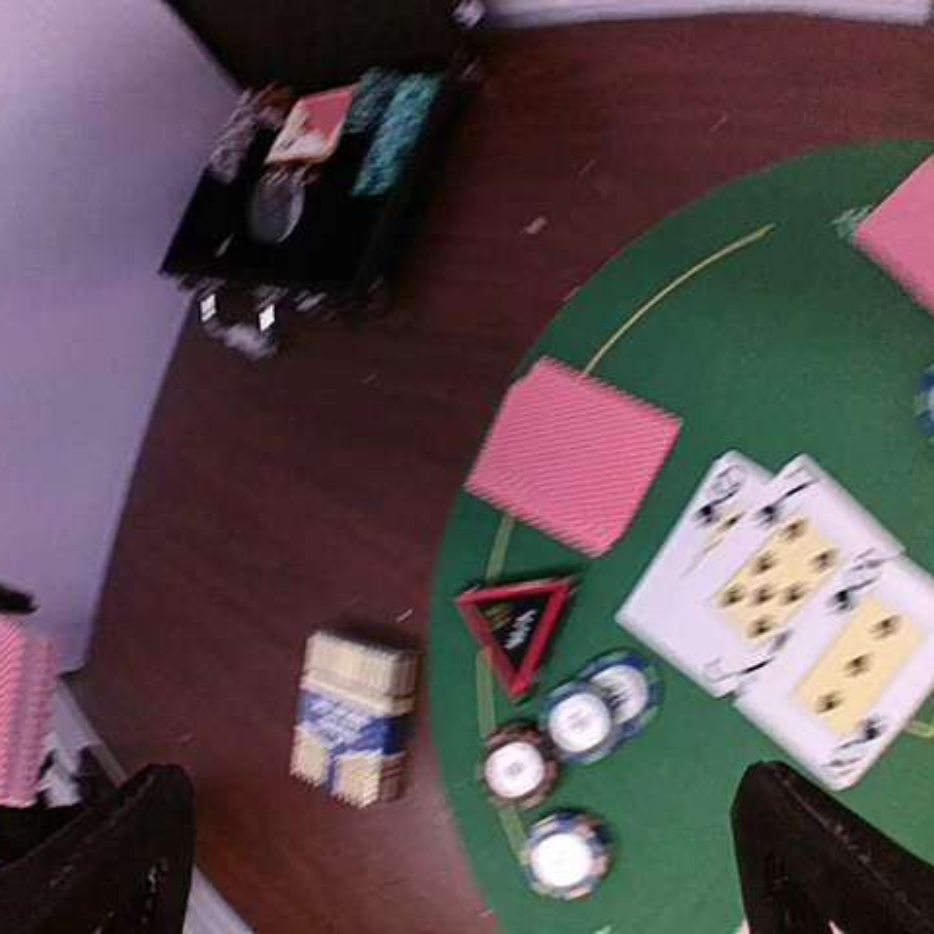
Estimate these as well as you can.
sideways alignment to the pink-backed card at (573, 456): right: 5.6 centimeters
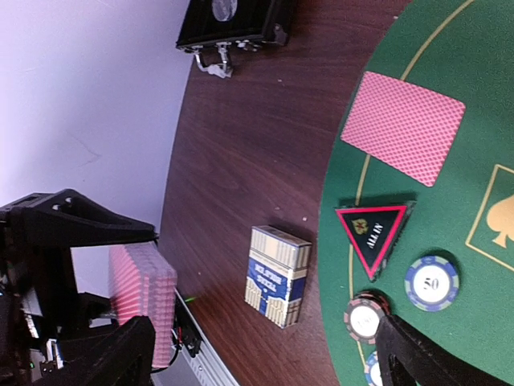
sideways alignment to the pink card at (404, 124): right: 10.2 centimeters
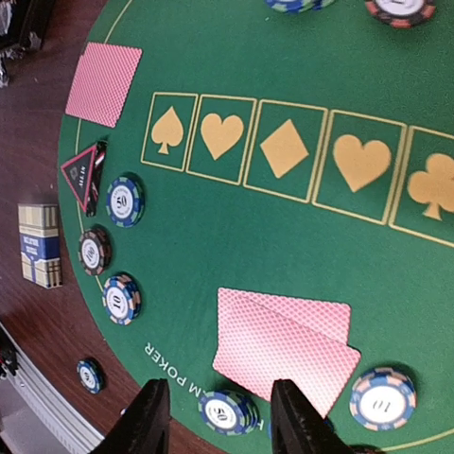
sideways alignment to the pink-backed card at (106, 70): left: 10.1 centimeters
